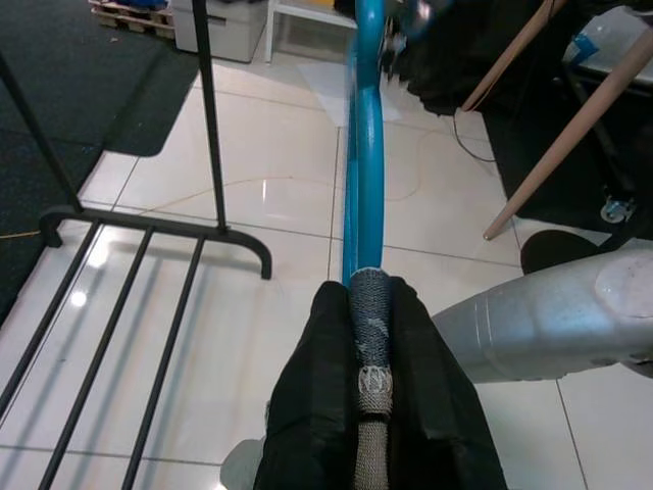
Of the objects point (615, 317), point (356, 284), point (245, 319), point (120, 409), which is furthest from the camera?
point (245, 319)

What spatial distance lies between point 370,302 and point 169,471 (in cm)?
80.7

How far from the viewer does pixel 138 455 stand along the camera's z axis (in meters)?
0.624

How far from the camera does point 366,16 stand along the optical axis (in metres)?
0.111

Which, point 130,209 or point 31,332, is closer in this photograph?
point 31,332

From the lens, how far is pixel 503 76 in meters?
1.445

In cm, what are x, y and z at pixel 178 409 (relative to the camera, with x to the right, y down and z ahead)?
(-28.5, 32.0, 79.2)

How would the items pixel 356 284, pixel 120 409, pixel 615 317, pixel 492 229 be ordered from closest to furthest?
pixel 356 284, pixel 615 317, pixel 120 409, pixel 492 229

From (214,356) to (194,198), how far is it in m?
0.405

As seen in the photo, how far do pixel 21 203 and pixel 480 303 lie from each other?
976 millimetres

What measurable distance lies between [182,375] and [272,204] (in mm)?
481

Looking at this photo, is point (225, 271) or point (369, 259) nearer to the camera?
point (369, 259)

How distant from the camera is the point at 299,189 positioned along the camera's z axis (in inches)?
45.60

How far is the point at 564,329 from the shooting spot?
0.320 meters

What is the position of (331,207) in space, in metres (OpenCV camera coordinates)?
(0.011, -0.098, 1.149)

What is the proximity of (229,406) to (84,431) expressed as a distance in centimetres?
24.5

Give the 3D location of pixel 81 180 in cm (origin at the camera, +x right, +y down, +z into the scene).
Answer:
(-58.8, -15.1, 98.9)

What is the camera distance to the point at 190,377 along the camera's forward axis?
831 mm

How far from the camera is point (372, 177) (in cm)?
9.7

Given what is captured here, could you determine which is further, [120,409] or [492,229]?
[492,229]

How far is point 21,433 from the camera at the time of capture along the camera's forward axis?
68.2cm

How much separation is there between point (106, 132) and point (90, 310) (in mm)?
522

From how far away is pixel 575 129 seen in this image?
877mm
